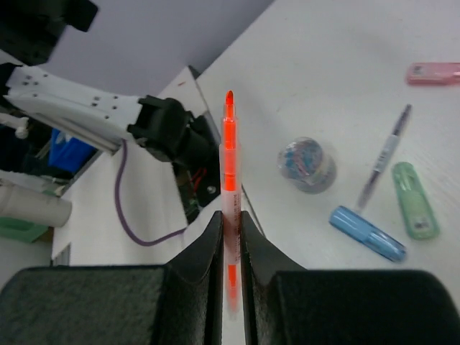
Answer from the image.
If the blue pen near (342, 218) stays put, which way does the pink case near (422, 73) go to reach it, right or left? left
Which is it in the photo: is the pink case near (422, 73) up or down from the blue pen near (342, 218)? up
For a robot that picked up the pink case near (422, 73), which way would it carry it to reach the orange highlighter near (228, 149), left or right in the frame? left
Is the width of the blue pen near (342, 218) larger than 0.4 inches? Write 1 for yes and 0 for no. 1
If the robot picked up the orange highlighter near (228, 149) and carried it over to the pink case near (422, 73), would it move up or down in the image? up
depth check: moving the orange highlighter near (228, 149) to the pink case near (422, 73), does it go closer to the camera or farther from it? farther
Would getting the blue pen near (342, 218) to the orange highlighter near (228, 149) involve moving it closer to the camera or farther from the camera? closer
